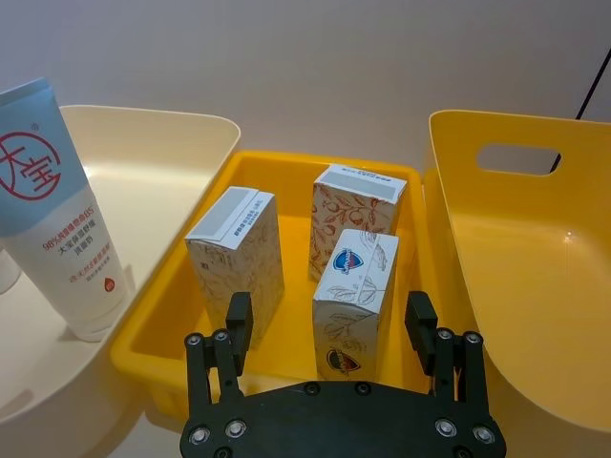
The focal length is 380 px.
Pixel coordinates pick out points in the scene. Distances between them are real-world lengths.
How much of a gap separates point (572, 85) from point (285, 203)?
12.38 inches

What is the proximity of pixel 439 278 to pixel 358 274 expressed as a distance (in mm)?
66

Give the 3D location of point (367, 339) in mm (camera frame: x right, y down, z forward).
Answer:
(31, 57, 194)

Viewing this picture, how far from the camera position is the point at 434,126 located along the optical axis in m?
0.350

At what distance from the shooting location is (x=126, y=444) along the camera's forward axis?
22.7cm

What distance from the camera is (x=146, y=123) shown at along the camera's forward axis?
43.5 centimetres

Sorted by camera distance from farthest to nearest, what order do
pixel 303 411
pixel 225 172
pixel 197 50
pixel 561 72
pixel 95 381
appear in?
1. pixel 197 50
2. pixel 561 72
3. pixel 225 172
4. pixel 95 381
5. pixel 303 411

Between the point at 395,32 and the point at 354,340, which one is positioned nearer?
the point at 354,340

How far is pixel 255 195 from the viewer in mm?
255

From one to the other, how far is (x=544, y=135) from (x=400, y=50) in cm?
16.3

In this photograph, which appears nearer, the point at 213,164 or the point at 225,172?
the point at 225,172

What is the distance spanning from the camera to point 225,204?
0.246m

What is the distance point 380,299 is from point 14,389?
254 mm

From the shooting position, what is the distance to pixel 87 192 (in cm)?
24.4

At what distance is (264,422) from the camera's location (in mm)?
107

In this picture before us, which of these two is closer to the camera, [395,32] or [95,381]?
[95,381]

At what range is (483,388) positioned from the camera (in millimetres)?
131

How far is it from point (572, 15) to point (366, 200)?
0.278 m

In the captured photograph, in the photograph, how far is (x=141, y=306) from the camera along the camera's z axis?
0.219 m

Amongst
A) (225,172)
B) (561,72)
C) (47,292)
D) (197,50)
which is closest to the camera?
(47,292)

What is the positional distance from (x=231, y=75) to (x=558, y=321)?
1.335ft

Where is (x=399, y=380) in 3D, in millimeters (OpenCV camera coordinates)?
(65, 107, 264)

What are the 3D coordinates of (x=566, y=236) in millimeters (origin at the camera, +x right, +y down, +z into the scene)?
(271, 7, 388)
